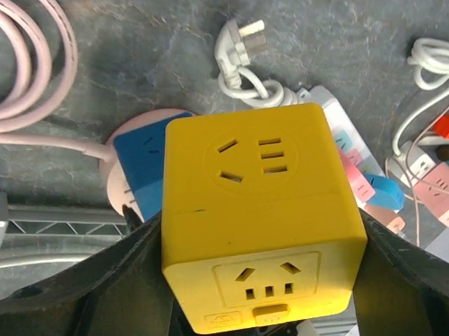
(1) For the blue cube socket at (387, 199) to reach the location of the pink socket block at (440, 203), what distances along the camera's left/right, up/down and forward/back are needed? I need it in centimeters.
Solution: right 10.2 centimeters, down 1.5 centimeters and forward 9.7 centimeters
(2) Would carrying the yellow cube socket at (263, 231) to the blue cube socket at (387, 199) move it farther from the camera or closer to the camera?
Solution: farther
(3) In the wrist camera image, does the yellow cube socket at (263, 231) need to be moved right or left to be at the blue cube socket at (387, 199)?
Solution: right
